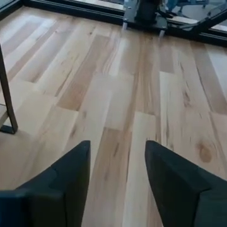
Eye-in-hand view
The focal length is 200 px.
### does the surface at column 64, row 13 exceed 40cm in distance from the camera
yes

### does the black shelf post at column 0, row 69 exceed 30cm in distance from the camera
no

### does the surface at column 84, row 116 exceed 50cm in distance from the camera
no

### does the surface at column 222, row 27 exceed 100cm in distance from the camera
no

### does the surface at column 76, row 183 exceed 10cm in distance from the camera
no

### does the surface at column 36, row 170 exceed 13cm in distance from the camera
yes

